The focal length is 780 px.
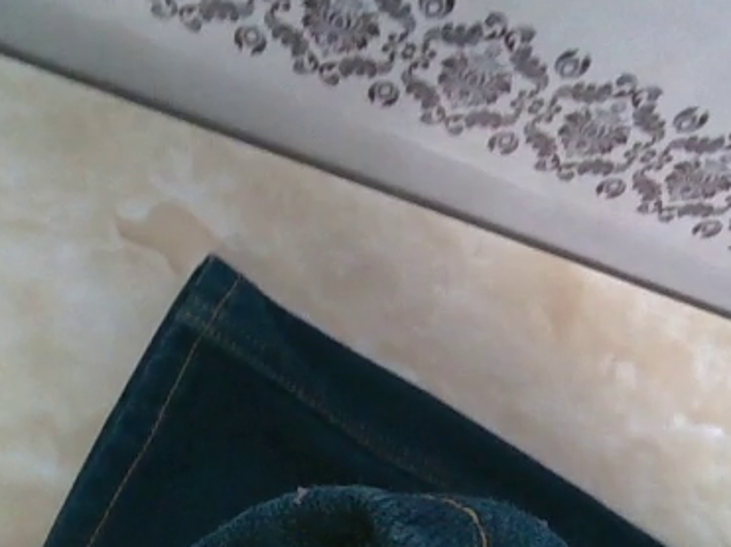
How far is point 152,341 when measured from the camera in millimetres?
307

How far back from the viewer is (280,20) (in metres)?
0.319

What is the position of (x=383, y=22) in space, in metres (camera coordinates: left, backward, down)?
(-0.007, -0.311, -0.098)

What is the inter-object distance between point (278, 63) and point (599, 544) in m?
0.253

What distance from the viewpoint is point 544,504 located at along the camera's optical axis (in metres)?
0.332

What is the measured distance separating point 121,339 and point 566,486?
0.200m

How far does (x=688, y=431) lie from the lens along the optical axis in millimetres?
381

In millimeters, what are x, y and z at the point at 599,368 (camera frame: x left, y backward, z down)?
(-117, -378, 48)

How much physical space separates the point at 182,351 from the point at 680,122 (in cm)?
22.8

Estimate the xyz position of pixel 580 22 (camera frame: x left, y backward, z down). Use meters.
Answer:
(-0.081, -0.294, -0.094)

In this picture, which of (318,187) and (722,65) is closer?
(722,65)

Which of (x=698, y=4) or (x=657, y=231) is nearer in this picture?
(x=698, y=4)

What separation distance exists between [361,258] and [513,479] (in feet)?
0.393

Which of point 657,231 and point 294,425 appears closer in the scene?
point 294,425

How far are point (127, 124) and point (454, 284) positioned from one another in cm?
16.1

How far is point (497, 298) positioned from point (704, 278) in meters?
0.132

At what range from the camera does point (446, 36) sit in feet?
1.020

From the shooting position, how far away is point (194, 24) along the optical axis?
0.328m

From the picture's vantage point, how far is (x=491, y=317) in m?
0.368

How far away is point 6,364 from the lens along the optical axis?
0.287 meters

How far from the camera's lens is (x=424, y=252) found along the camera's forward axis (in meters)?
0.370
